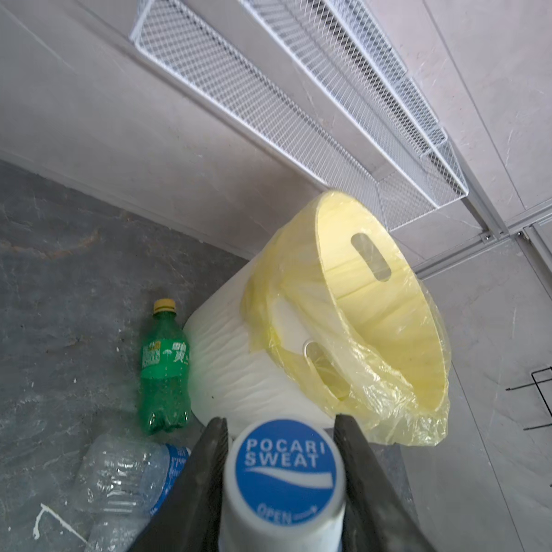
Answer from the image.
Which side of the photo is the green bottle located at [165, 407] not on, right or left?
Answer:
right
To push the green bottle located at [165, 407] off the nearer of the photo's left and right edges, which side of it do I poke, left or right?
Answer:
right
